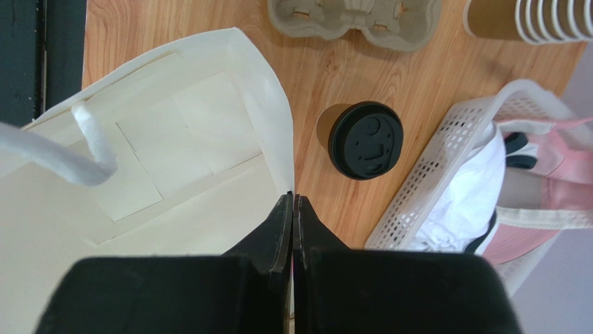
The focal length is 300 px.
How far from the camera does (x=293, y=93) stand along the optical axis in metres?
0.384

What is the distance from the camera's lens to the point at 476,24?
394 mm

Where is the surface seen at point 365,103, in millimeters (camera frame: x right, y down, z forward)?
(77, -66, 317)

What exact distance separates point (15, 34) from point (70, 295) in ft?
1.253

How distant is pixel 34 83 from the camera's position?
306 millimetres

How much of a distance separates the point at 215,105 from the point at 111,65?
11.6 cm

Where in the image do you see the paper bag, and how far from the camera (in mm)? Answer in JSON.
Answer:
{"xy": [173, 160], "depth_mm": 358}

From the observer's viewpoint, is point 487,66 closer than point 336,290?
No

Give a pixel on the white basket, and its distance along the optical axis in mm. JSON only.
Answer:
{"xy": [432, 167], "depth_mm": 417}

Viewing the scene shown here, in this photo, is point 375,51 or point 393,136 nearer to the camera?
point 393,136

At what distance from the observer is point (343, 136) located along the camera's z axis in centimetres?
31.2

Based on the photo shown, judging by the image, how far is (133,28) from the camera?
1.031 ft

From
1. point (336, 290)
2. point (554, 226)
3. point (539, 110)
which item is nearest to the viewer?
point (336, 290)

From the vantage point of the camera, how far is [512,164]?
45.7 cm

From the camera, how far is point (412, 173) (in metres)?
0.461

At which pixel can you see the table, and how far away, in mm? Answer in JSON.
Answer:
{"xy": [327, 76], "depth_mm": 389}

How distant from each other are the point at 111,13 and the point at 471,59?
0.473m

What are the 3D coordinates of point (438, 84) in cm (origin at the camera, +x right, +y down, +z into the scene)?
(21.6, -12.1, 43.9)

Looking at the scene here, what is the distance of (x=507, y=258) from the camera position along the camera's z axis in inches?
18.05
